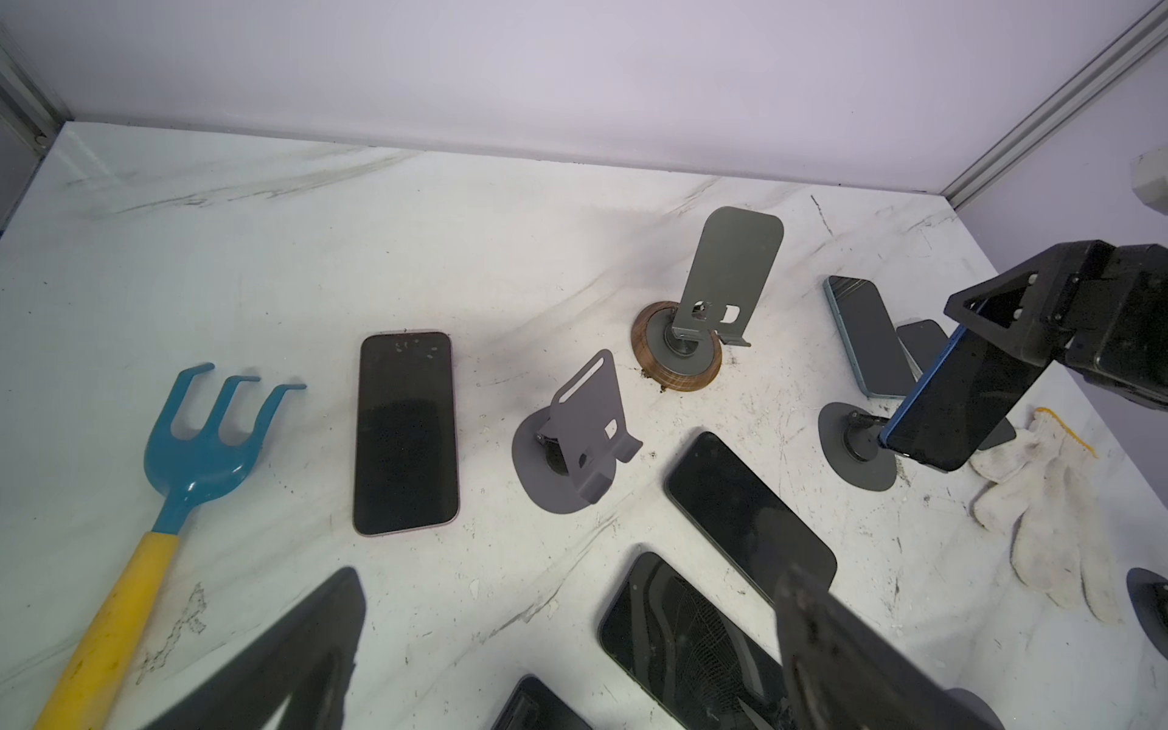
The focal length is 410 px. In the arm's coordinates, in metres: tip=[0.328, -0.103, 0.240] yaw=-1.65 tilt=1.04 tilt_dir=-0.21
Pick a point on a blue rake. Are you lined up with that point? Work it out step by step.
Blue rake: at (196, 442)
Going straight down, the gripper lands at: (505, 617)
Offset right in the image: about -0.210 m
Offset up in the image: about 0.091 m
Image right, in the arm's axes = (cos(yaw), sin(yaw)) = (cos(-1.65), sin(-1.65)) = (-0.079, -0.997)
Image up, in the arm's axes = (-sin(yaw), cos(yaw)) = (0.997, -0.079)
Move = offset right * image right + offset up * image up = -0.210 * (-0.079, -0.997) + 0.091 * (0.997, -0.079) = (0.107, 0.202) m
New position = tip + move = (0.328, -0.103) + (0.107, 0.202) = (0.435, 0.099) m
Distance to move = sqrt(0.107^2 + 0.202^2) = 0.229 m
Lined up (within 0.02 m)? 0.229 >= 0.02, so no
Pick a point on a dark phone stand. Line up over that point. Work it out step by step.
Dark phone stand: at (853, 444)
Going straight down, the gripper lands at: (505, 617)
Offset right in the image: about 0.321 m
Offset up in the image: about 0.135 m
Image right, in the arm's axes = (cos(yaw), sin(yaw)) = (cos(-1.65), sin(-1.65)) = (-0.079, -0.997)
Image up, in the arm's axes = (-sin(yaw), cos(yaw)) = (0.997, -0.079)
Move = offset right * image right + offset up * image up = 0.321 * (-0.079, -0.997) + 0.135 * (0.997, -0.079) = (0.109, -0.331) m
New position = tip + move = (0.328, -0.103) + (0.109, -0.331) = (0.437, -0.434) m
Distance to move = sqrt(0.109^2 + (-0.331)^2) = 0.348 m
Lined up to begin with (within 0.02 m)? 0.348 >= 0.02, so no
